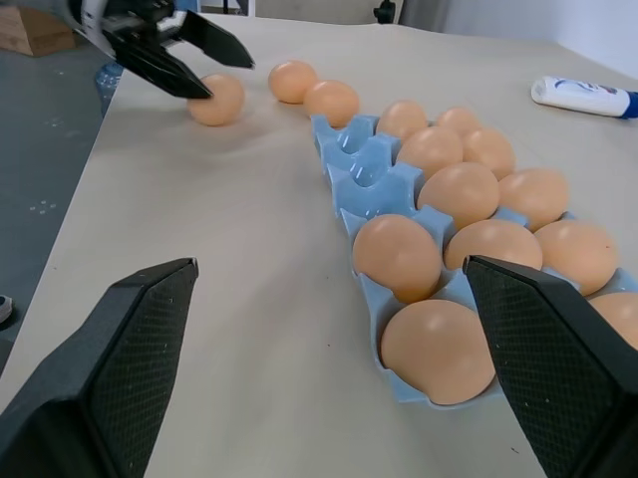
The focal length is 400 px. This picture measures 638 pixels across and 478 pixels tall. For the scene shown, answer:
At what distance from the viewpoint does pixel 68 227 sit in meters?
0.22

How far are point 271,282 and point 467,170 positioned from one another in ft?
0.42

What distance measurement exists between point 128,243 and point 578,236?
0.24 metres

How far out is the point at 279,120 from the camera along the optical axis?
0.36m

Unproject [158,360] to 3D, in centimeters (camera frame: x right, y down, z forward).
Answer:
(-3.1, 2.4, 7.7)

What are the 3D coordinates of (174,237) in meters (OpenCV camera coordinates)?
(-0.081, 0.000, 0.228)

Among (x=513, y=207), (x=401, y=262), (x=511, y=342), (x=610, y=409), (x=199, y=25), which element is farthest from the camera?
(x=199, y=25)

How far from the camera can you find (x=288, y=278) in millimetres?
214

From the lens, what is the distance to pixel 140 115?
337 mm

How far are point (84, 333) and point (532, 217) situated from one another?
241 mm

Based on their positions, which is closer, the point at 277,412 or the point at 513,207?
the point at 277,412

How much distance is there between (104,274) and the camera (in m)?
0.20

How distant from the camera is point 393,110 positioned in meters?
0.31

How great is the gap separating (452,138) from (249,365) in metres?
0.19

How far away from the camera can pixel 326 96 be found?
0.35 meters

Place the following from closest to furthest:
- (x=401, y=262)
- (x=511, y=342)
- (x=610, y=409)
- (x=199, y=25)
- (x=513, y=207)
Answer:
(x=610, y=409) → (x=511, y=342) → (x=401, y=262) → (x=513, y=207) → (x=199, y=25)

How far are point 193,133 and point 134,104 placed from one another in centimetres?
7.5

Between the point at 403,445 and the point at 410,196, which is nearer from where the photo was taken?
the point at 403,445

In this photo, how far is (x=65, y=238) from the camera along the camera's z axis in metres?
0.22

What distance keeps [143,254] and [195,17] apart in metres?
0.26

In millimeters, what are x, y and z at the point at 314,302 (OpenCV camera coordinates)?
(0, 33, 203)

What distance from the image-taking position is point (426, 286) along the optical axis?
0.18 metres

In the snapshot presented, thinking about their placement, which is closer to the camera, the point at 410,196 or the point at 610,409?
the point at 610,409
